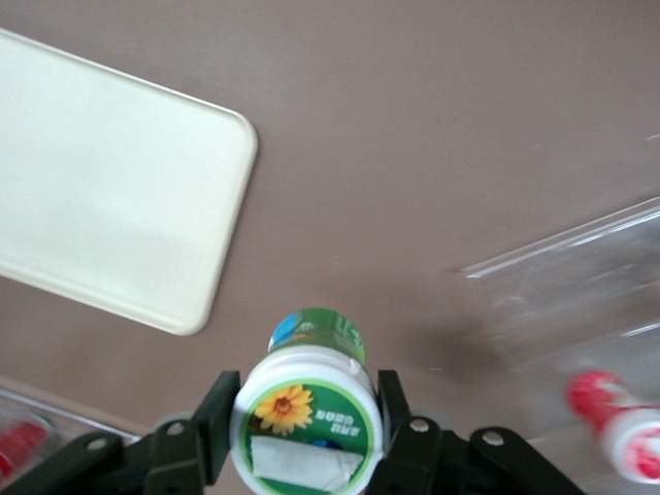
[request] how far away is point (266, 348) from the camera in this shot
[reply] 0.481m
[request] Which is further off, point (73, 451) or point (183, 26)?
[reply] point (183, 26)
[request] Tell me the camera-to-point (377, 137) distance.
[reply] 0.435m
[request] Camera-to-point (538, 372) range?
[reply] 0.470m
